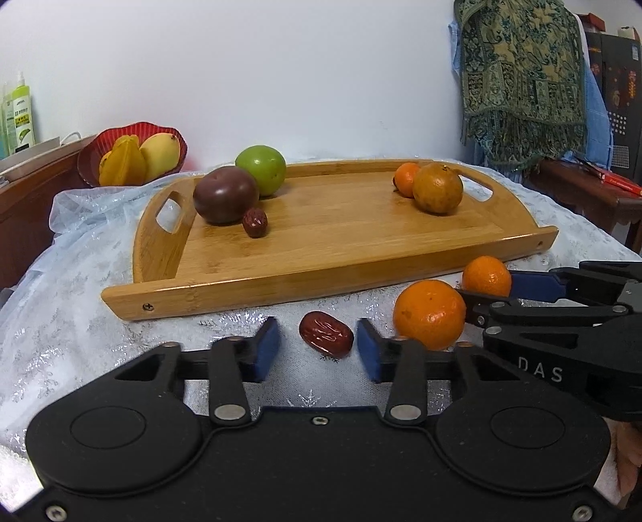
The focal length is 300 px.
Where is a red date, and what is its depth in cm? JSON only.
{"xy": [324, 332], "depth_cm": 15.4}
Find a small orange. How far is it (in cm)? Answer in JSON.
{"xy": [429, 314], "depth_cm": 14.8}
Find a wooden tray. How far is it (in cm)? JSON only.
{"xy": [342, 233], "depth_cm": 25.7}
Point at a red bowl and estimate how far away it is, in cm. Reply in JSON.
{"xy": [90, 156], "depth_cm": 41.9}
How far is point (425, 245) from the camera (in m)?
0.197
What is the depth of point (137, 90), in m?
0.510
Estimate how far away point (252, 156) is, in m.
0.307
